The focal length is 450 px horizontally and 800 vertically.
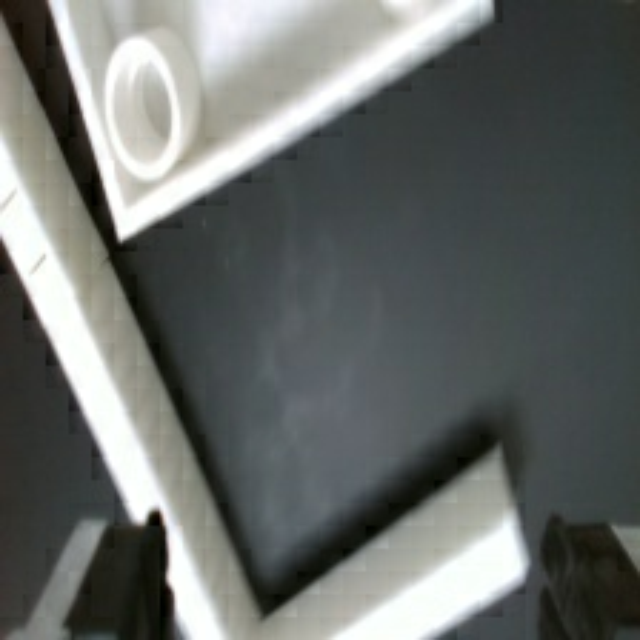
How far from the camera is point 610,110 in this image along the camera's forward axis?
0.199 meters

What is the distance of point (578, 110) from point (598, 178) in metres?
0.021

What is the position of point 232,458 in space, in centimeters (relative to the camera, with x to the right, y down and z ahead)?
(-5.2, 4.6, 25.6)

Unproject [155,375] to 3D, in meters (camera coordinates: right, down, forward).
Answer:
(-0.091, 0.019, 0.244)

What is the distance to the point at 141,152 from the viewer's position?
19.6cm

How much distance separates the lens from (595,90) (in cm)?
19.8

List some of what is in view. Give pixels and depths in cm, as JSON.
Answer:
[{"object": "white corner strip", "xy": [87, 315], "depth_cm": 21.5}]

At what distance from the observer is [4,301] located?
0.820 feet

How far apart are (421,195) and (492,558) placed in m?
0.105

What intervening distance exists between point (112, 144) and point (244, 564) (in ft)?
0.504

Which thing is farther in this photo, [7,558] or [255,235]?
[7,558]

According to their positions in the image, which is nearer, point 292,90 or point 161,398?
point 292,90

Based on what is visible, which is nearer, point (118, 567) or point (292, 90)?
point (118, 567)

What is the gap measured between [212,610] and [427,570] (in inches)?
4.52

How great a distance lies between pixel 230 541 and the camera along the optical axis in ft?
0.876

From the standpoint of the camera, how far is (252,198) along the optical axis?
22.3cm

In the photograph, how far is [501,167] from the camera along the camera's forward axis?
0.684 ft

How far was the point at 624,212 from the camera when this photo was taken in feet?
0.682
